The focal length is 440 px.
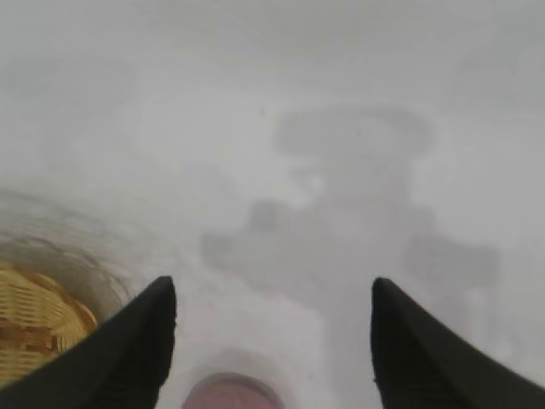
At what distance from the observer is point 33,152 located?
0.978 feet

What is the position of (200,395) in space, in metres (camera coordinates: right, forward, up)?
(-0.047, 0.276, -0.125)

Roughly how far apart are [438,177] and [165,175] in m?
0.168

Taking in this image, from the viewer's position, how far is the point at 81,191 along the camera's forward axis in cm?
29.2

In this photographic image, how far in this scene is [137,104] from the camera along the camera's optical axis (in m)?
0.286

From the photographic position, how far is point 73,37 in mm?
294

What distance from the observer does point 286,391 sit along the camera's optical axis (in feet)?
0.882

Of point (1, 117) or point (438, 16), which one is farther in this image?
point (1, 117)

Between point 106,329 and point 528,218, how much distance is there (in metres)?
0.234

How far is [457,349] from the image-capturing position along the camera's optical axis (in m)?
0.085

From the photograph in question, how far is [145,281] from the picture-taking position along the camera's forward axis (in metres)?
0.285

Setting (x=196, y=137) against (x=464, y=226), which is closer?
(x=464, y=226)

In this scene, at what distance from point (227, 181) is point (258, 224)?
3.4 centimetres

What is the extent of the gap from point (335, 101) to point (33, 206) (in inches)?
8.36

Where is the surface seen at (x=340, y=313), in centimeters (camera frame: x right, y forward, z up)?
(3.9, 26.3, -7.1)

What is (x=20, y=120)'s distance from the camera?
300mm

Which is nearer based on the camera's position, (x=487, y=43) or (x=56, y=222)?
(x=487, y=43)

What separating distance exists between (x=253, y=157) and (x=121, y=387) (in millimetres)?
200

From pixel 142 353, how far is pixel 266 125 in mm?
194

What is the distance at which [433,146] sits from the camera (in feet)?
0.834

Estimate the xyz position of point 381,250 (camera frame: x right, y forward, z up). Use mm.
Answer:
(63, 259, -33)
